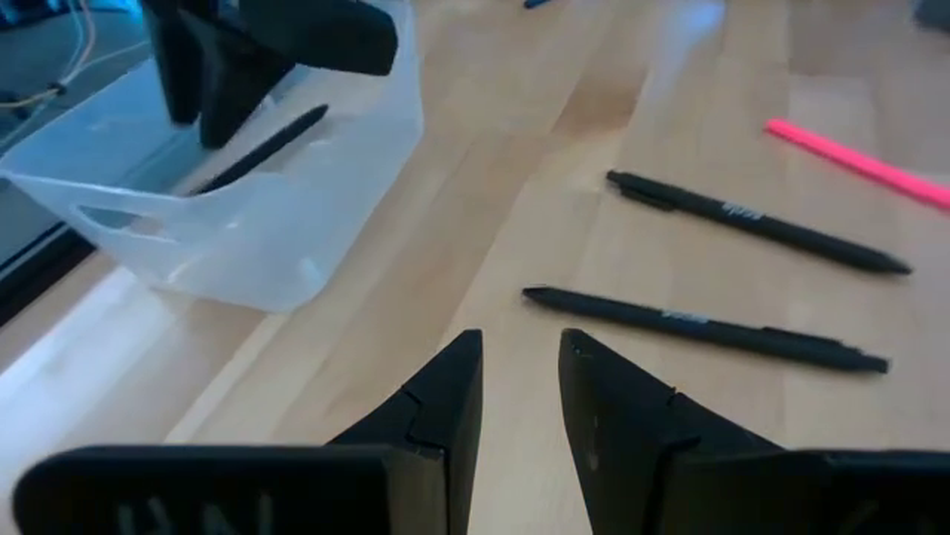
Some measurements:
Say whether the pink pencil at pixel (x=928, y=192) is less than 55 centimeters from the pincer tips. (Y/N)
Y
